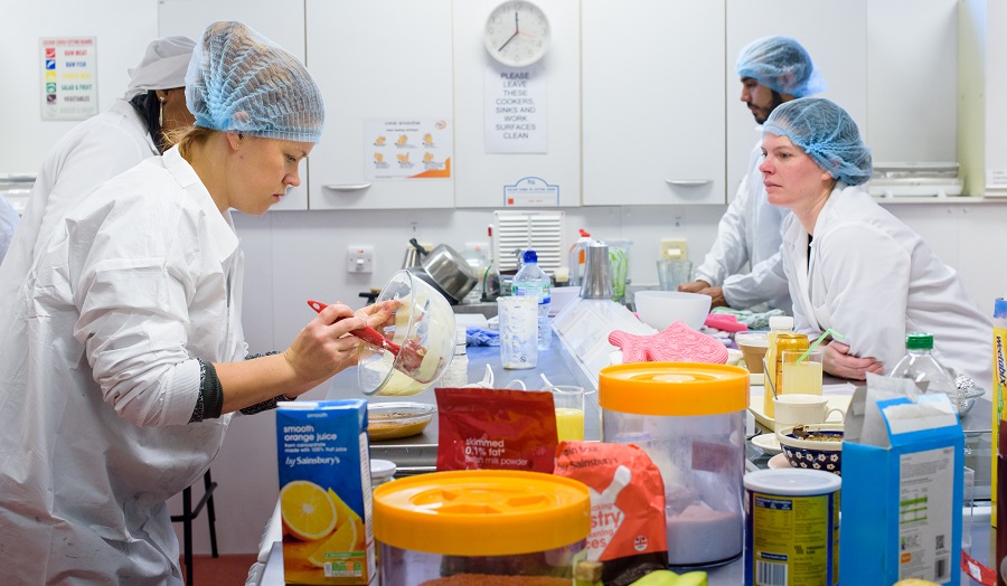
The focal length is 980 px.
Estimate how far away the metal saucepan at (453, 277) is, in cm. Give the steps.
Edge pixels: (429, 252), (469, 293)
True size ~ 21.7 cm
Size in the image = sqrt((469 - 429)**2 + (293 - 252)**2) = 57 px
Depth = focal length * true size / size in the image = 980 * 21.7 / 57 = 373.1 cm
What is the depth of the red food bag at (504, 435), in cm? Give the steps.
Edge pixels: (438, 432), (557, 432)
True size ~ 14.3 cm
Size in the image = 557 - 438 = 119 px
Depth = focal length * true size / size in the image = 980 * 14.3 / 119 = 117.8 cm
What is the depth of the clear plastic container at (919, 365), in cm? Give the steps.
Edge pixels: (890, 372), (958, 403)
True size ~ 9.8 cm
Size in the image = sqrt((958 - 890)**2 + (403 - 372)**2) = 75 px
Depth = focal length * true size / size in the image = 980 * 9.8 / 75 = 128.1 cm
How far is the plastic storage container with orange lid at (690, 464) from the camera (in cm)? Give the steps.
Edge pixels: (675, 362), (676, 568)
True size ~ 24.7 cm
Size in the image = sqrt((676 - 675)**2 + (568 - 362)**2) = 206 px
Depth = focal length * true size / size in the image = 980 * 24.7 / 206 = 117.5 cm
